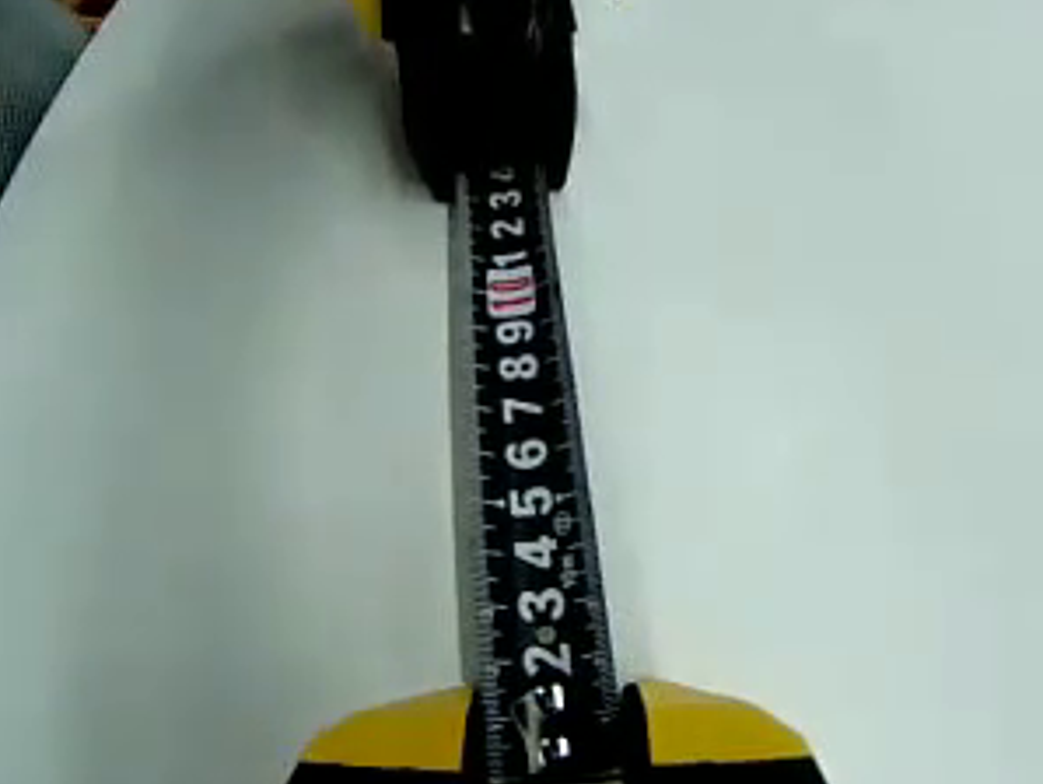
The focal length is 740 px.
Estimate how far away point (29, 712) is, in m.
0.120
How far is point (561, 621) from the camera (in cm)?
12.3
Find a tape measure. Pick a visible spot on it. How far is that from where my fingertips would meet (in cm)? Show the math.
Where the fingertips would meet: pixel (584, 686), depth ≈ 12.5 cm
Tape measure: pixel (544, 684), depth ≈ 11.6 cm
Forward = object depth − fingertip depth = 11.6 − 12.5 = -0.9 cm
Right of the fingertips ≈ -0.7 cm
Down from the fingertips ≈ -0.5 cm
Distance = √(forward² + right² + down²) = √((-0.9)² + (-0.7)² + (-0.5)²) = 1.2 cm
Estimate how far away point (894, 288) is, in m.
0.176
